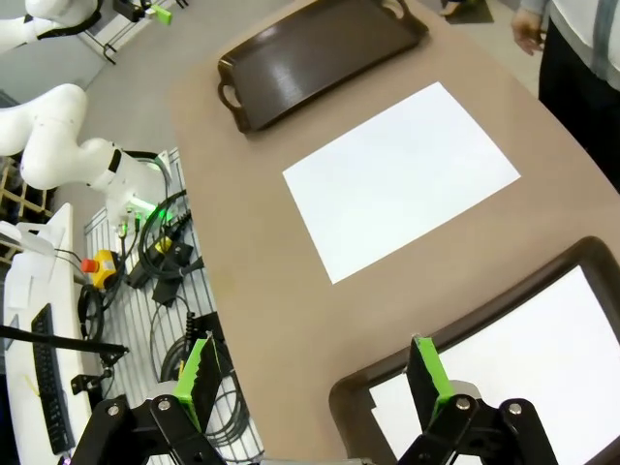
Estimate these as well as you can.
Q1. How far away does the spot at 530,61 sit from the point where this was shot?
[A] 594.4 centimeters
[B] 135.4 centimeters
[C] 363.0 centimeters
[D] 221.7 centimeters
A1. B

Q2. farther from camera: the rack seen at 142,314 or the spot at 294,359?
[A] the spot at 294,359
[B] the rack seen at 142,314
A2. B

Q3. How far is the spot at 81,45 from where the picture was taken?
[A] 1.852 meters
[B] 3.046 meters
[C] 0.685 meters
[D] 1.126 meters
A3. B

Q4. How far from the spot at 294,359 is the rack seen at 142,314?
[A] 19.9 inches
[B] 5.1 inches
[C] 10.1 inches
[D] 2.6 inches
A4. A

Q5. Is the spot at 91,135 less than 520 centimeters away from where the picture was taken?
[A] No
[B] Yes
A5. B

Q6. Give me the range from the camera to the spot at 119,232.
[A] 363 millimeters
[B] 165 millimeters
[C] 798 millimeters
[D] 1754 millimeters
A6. C

